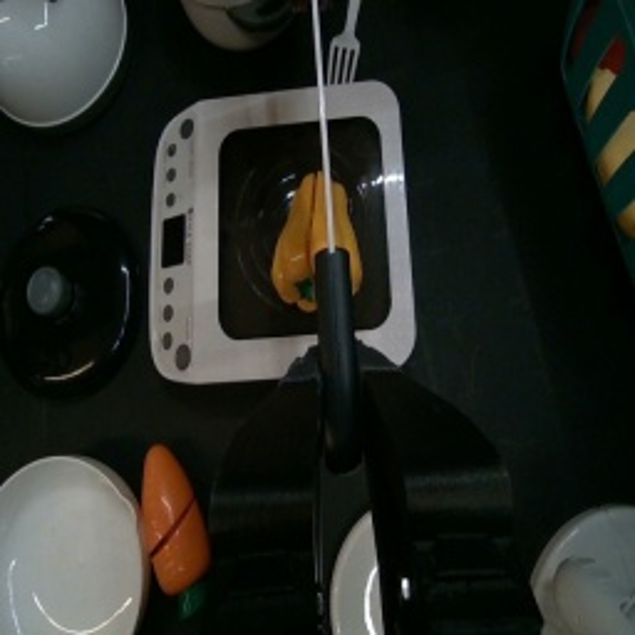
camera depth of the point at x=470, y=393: 26.0 cm.
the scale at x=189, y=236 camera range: 26.5 cm.
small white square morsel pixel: No small white square morsel in view.
